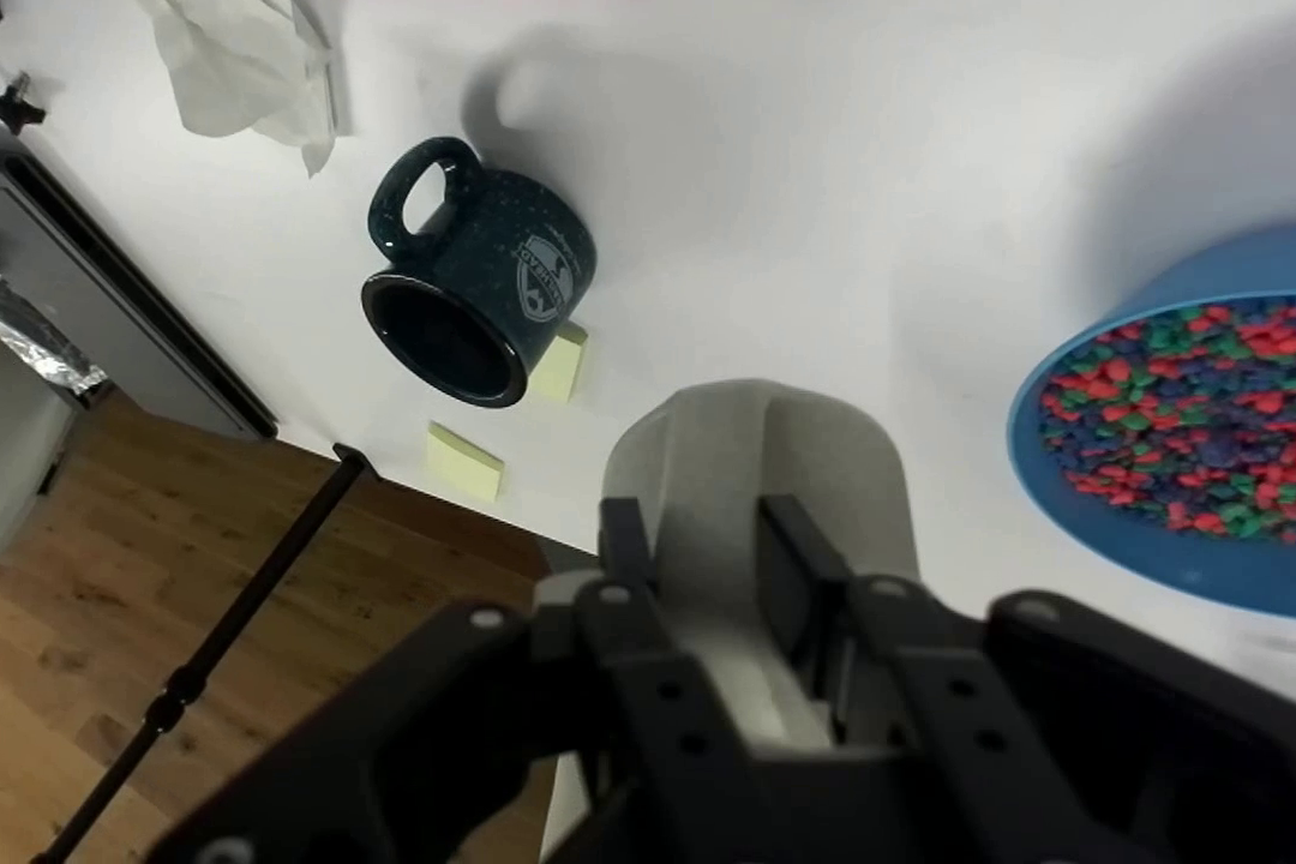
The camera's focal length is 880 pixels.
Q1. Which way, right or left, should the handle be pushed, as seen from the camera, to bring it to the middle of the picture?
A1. Right.

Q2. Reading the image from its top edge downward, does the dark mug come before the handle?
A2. No.

